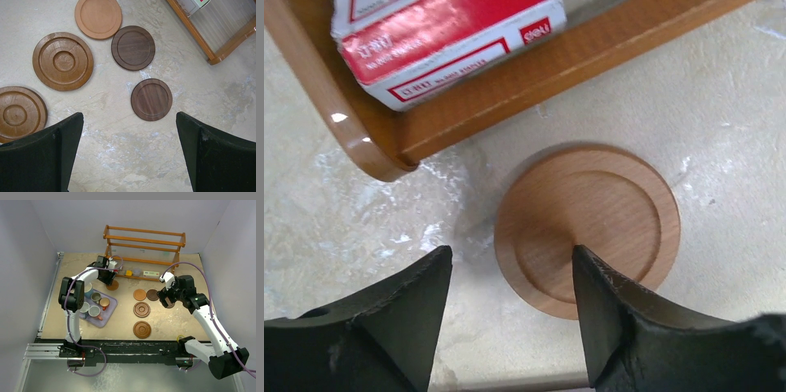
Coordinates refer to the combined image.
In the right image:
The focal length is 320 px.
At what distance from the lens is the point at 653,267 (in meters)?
0.16

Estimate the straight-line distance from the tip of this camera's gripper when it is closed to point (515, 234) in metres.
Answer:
0.009

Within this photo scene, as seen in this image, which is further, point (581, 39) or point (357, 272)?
point (357, 272)

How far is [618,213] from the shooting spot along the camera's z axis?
0.491 ft

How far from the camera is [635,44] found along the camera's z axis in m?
0.11

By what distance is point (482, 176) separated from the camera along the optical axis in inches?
5.92

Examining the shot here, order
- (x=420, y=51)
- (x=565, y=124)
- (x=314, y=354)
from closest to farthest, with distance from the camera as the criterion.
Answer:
(x=314, y=354) → (x=420, y=51) → (x=565, y=124)

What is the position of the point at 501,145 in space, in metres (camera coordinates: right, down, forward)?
(-0.013, -0.024, 0.146)

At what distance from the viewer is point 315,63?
97 mm

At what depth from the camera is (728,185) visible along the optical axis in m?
0.15

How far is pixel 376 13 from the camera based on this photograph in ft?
0.31

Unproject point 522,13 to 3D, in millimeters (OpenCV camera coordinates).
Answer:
(-2, -56, 94)

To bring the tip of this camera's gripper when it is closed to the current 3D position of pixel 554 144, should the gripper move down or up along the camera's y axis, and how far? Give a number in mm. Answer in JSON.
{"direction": "up", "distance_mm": 50}

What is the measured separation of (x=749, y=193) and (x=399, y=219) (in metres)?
0.17

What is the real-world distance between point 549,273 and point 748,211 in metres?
0.10

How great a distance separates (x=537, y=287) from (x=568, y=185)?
55 millimetres

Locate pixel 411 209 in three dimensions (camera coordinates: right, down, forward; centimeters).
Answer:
(-5.8, 0.6, 15.5)

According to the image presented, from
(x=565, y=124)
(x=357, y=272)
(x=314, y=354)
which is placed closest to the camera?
(x=314, y=354)

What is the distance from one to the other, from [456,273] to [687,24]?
0.482ft

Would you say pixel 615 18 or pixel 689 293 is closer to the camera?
pixel 615 18

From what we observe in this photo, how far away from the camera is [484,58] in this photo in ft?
0.34

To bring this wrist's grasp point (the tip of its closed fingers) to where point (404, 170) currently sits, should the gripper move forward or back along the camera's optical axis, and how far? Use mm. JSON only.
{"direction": "back", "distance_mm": 30}

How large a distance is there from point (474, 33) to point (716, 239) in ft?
0.48

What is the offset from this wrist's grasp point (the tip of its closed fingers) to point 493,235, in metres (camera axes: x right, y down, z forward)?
(-0.009, -0.008, 0.004)

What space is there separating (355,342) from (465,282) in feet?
0.35

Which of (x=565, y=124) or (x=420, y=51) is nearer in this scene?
(x=420, y=51)

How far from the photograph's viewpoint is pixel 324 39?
0.10 metres
